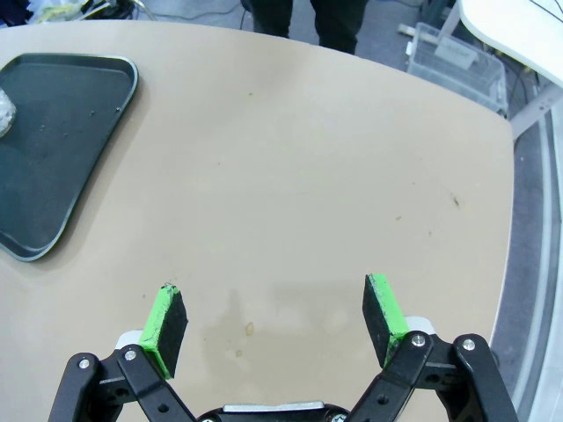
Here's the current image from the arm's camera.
Query: Is point (419,369) in front of point (114,83), as seen from the camera?
a. Yes b. No
Result: a
Query: how much deeper in the frame is point (507,50) than point (69,267)
a. 0.050 meters b. 0.033 meters c. 0.119 meters d. 0.077 meters
Result: c
Query: Estimate how far from the lens point (298,400) is.
a. 0.242 meters b. 0.362 meters
Result: a
Query: How far does the camera sit from point (361,178)?
a. 0.537 meters b. 0.968 meters c. 0.298 meters d. 1.744 meters
Result: c
